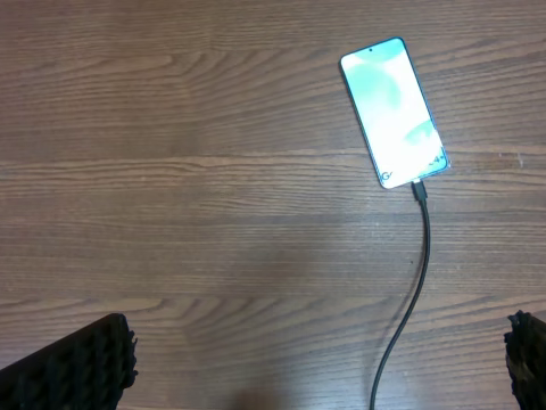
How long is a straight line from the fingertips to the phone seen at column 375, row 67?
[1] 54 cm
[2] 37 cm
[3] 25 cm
2
